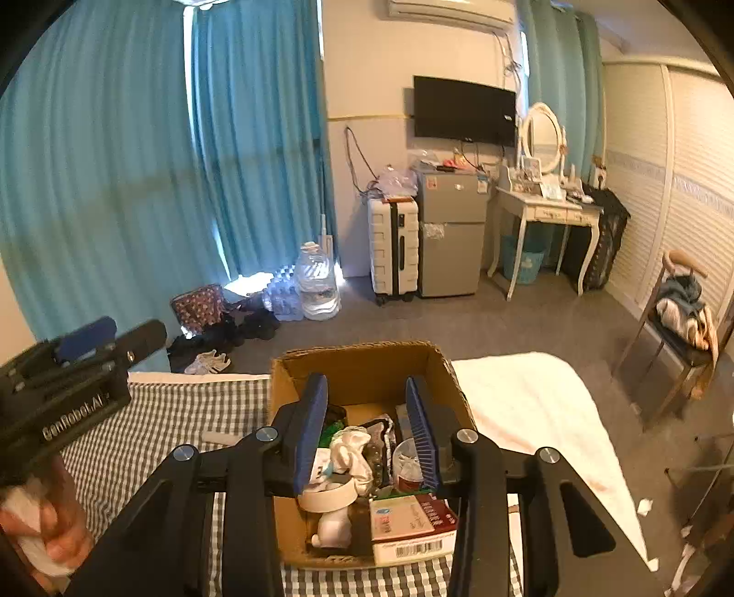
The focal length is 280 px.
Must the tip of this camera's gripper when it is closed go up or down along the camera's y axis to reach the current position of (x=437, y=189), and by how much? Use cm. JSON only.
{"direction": "up", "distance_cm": 68.3}

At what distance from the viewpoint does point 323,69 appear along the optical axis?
1.310 meters

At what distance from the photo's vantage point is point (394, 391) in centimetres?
44.4

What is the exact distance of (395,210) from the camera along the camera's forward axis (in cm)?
146.2

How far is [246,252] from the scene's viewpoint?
202.8 centimetres

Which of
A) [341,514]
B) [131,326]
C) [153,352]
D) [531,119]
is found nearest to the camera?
[153,352]

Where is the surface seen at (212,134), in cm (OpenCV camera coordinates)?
(-108.9, -121.8, 149.6)

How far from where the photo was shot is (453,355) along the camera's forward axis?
55.02 inches

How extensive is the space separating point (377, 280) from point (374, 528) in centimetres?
155.6

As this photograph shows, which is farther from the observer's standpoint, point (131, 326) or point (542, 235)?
point (542, 235)

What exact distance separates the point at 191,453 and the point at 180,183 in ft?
6.360

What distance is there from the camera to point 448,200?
1.454m

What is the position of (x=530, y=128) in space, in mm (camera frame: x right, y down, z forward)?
(1119, -1231, 1410)

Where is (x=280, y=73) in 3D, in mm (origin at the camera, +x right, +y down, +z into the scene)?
(-573, -1540, 1320)

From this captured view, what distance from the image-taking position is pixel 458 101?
137.0 cm

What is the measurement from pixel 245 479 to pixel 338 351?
316mm

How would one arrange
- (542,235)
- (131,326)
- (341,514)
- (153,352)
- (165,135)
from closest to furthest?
(153,352) < (341,514) < (131,326) < (165,135) < (542,235)

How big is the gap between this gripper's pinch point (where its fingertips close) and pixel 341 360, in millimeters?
262

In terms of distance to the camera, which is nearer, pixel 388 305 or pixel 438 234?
pixel 438 234

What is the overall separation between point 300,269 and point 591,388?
1.701 m

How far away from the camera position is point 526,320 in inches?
61.81

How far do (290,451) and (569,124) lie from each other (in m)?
2.447

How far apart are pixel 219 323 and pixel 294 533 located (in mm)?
1428

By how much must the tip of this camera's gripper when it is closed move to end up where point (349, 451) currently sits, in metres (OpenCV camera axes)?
(-0.024, 0.150, 0.208)

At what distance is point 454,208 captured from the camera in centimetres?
147.6

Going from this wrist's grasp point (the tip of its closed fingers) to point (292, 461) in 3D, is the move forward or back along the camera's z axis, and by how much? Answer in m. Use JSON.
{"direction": "back", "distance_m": 0.058}
